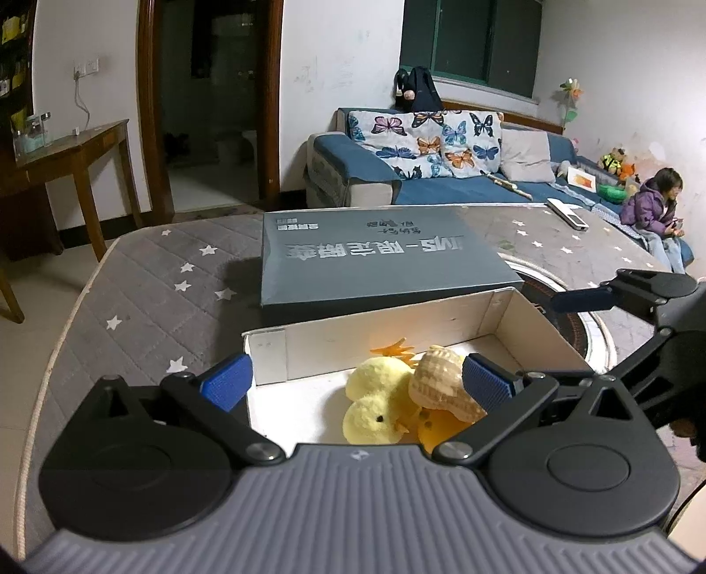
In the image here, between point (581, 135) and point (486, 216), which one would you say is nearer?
point (486, 216)

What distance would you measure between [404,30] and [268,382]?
3.054 meters

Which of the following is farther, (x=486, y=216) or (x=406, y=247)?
(x=486, y=216)

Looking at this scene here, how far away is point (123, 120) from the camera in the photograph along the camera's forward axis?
1.374 meters

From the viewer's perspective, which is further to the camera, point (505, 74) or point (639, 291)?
point (505, 74)

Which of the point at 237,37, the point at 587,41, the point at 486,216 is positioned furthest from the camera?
the point at 237,37

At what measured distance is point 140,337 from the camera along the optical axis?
311 mm

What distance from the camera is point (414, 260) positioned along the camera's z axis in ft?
1.166

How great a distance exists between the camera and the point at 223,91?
123.20 inches

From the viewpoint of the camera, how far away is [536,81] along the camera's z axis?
2873mm

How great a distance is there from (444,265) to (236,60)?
382.5 cm

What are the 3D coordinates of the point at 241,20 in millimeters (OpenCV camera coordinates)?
(-1331, -2844, 2675)

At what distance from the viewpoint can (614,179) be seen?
2.155 m

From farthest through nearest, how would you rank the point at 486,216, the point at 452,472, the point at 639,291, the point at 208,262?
the point at 486,216
the point at 208,262
the point at 639,291
the point at 452,472

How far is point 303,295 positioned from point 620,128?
10.943 feet

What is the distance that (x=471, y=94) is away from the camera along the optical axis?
264.8 cm

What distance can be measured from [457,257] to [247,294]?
0.256 metres

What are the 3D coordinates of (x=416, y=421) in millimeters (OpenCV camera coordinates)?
(40, 105, 220)

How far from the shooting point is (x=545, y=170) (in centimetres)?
225.4

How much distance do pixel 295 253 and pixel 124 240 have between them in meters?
0.388

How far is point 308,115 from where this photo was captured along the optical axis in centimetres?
186.3

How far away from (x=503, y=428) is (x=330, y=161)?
155.8 cm

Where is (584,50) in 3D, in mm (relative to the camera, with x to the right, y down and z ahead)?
(2256, -2267, 2135)
